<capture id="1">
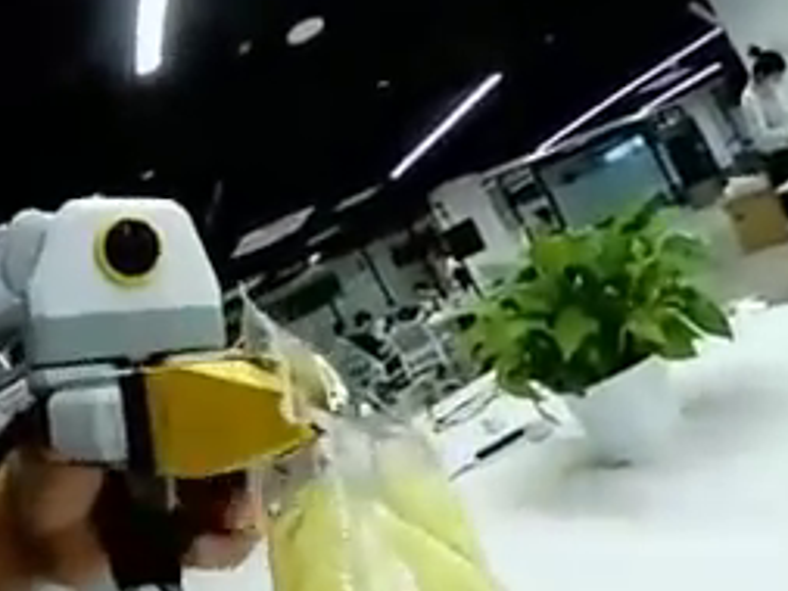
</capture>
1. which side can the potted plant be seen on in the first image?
right
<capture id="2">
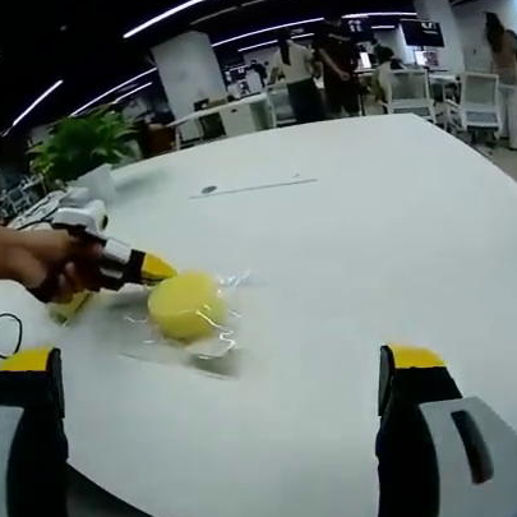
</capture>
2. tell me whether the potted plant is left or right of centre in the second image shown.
left
